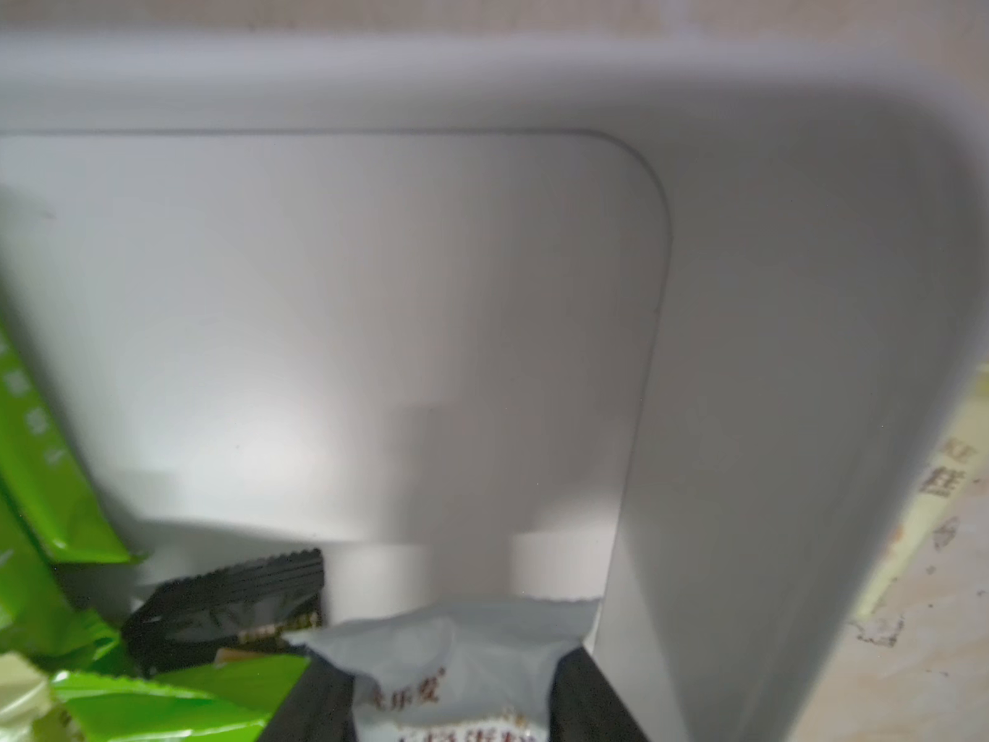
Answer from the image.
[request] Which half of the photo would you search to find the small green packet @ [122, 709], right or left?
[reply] left
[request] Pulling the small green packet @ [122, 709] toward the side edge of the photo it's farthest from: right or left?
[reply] right
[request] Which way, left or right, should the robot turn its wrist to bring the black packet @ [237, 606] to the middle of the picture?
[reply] left
